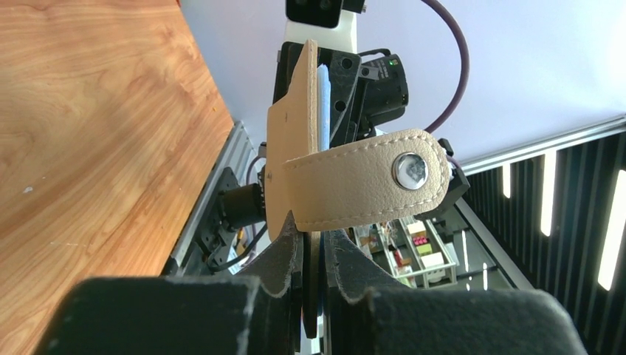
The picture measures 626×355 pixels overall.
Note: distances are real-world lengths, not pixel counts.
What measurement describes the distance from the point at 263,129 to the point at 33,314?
59.7cm

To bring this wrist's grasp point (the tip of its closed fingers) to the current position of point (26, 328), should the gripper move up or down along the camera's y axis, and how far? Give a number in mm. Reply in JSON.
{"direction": "down", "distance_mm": 73}

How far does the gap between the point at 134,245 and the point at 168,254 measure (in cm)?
5.1

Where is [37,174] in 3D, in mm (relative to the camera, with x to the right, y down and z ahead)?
(-204, -5, 228)

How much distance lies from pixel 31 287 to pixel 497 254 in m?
4.954

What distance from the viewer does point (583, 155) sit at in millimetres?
2912

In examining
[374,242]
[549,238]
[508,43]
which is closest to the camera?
[508,43]

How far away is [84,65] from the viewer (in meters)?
0.304

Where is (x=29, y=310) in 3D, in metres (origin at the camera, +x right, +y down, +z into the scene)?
(-0.182, 0.081, 0.198)

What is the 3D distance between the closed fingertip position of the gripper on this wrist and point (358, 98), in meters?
0.153

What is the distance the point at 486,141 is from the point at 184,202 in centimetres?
71.4

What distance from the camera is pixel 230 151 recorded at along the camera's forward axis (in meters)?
0.622

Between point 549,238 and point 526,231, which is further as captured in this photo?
point 526,231

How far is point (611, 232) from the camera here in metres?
2.693

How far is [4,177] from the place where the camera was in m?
0.206

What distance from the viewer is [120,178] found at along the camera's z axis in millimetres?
310

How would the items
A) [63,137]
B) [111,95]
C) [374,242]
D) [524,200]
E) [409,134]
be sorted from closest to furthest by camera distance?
[409,134], [63,137], [111,95], [524,200], [374,242]

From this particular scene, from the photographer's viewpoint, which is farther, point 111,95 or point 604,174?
point 604,174

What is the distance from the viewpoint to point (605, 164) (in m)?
2.665

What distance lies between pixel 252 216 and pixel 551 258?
4304mm

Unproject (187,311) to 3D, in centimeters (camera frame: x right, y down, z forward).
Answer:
(-1.3, 1.3, 3.2)

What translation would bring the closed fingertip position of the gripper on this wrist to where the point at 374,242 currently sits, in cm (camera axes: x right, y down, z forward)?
(92.2, 100.7, 512.4)

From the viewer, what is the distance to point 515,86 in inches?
28.49

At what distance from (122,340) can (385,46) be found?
28.53 inches

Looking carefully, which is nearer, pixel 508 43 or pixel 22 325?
pixel 22 325

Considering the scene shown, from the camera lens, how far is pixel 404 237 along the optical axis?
198.81 inches

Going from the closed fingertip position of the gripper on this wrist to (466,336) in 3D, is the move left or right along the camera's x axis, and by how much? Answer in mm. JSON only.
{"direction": "right", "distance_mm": 16}
